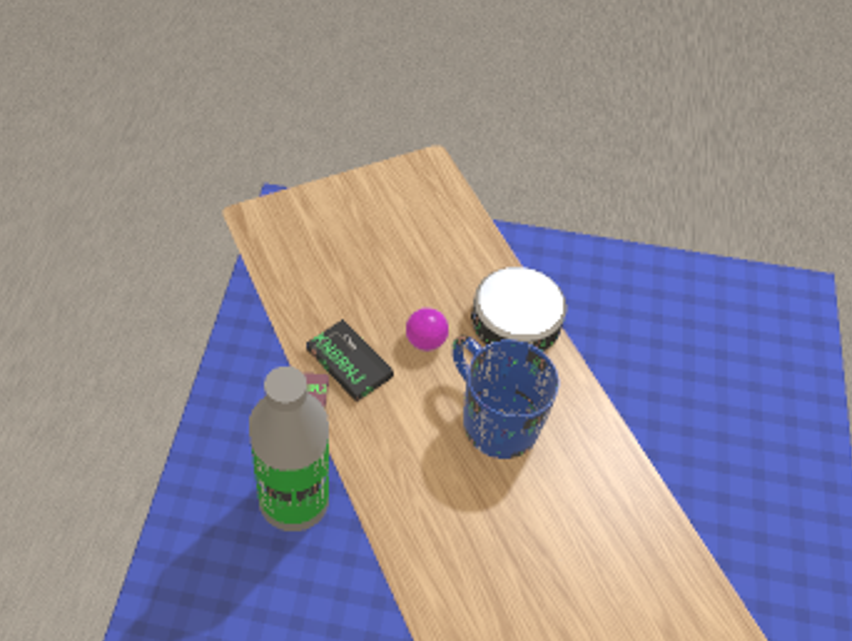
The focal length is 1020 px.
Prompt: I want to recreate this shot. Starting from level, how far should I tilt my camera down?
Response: 54 deg.

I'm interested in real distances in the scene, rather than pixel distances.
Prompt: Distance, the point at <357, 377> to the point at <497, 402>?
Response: 126 millimetres.

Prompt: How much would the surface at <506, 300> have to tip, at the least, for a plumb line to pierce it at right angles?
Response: 0 deg.

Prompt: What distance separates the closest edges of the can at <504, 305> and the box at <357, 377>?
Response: 91 millimetres.

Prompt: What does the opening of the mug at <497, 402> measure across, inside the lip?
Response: 73 millimetres.

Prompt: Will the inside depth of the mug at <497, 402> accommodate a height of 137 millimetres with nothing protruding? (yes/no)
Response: No.

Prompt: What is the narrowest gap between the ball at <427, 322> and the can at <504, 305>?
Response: 27 millimetres.

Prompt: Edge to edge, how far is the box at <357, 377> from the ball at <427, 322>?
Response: 30 millimetres.

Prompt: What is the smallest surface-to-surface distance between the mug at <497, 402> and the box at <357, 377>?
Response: 55 millimetres.

